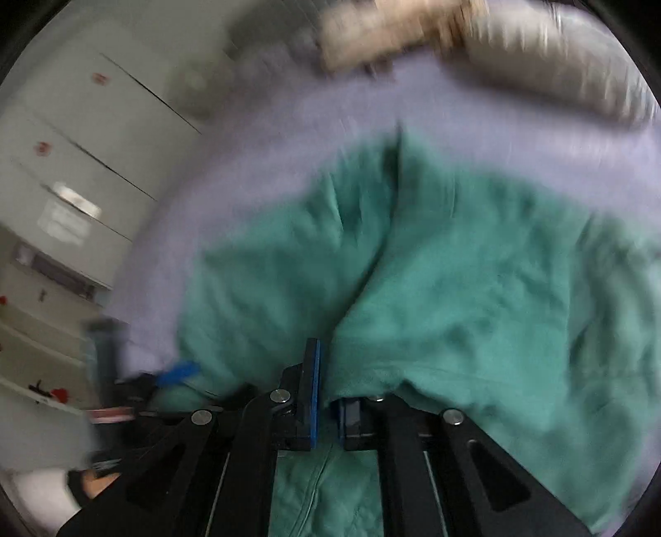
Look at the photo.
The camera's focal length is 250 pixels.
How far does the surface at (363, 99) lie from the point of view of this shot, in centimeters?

31.9 cm

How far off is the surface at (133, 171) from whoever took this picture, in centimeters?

126.5 cm

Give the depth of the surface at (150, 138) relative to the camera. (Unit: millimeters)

1305 mm

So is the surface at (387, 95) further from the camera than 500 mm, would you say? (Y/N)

N

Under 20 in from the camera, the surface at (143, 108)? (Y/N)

N

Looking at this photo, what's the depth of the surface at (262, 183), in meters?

0.362 m

